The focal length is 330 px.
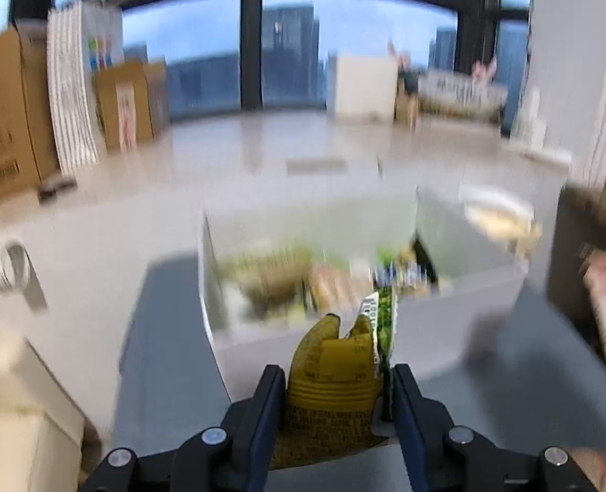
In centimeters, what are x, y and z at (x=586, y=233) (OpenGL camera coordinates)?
(76.0, 6.5, -64.1)

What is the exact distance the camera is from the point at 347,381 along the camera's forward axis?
0.095 m

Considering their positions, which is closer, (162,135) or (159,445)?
(159,445)

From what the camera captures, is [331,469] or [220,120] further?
[220,120]

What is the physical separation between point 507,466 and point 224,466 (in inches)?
2.82

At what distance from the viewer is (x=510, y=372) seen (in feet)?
0.926

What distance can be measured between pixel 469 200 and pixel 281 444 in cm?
43.7

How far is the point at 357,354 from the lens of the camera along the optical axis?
3.79 inches

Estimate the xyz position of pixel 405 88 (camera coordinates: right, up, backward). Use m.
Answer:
(0.247, 0.413, -0.740)

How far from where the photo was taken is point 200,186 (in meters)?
0.449

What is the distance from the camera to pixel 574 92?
520 millimetres

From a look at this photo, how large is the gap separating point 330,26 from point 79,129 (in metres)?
0.741

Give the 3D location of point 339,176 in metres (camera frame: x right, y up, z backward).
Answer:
(0.053, 0.104, -0.478)

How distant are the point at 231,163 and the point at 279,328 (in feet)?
1.134

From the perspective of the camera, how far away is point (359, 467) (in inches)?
8.53

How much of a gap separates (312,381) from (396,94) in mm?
838

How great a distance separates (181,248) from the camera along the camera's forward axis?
0.490m

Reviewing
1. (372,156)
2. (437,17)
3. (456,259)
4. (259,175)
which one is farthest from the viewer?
(437,17)

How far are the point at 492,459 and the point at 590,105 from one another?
33.29 inches

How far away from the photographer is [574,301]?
79.8 cm

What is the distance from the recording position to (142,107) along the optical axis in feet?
2.086

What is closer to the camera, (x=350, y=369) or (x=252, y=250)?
(x=350, y=369)

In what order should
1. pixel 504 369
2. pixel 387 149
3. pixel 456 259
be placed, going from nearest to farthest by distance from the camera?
pixel 504 369, pixel 456 259, pixel 387 149
